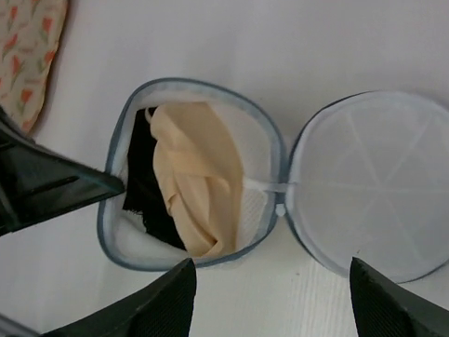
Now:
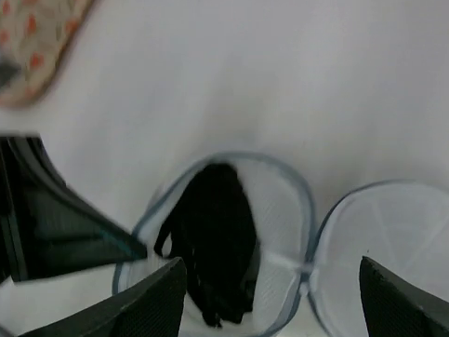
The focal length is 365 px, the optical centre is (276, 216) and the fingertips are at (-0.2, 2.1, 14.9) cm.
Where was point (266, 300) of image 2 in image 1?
[240, 222]
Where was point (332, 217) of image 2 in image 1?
[304, 136]
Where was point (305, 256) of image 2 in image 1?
[278, 177]
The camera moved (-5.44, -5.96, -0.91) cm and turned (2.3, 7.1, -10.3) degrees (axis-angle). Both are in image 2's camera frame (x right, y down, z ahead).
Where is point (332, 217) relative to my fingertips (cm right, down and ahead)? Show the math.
In image 1: (304, 136)
Lens distortion: small
Without the rotation = (304, 136) rotated by (-2.3, -7.1, 10.3) degrees = (271, 154)
Shift in y = 154 − 217 = -63 px
Pixels from centre = 154 − 216 = -62 px
Depth = (focal length × move down − pixels from centre × move ahead) ÷ shift = (365 × (-5.96) − (-62) × (-0.91)) ÷ (-63) = (-2175.4 − 56.42) ÷ (-63) = -2231.82 ÷ (-63) = 35.4 cm
Right of the camera = (x − centre x) × depth ÷ focal length = (332 − 276) × 35.4 ÷ 365 = 5.4 cm
Down from the camera = (y − centre y) × depth ÷ focal length = (217 − 216) × 35.4 ÷ 365 = 0.1 cm
From the fingertips = (right, down, depth) − fingertips = (5.4, 0.1, 35.4) − (-0.2, 2.1, 14.9) = (5.6, -2.0, 20.5) cm
Between the fingers? no
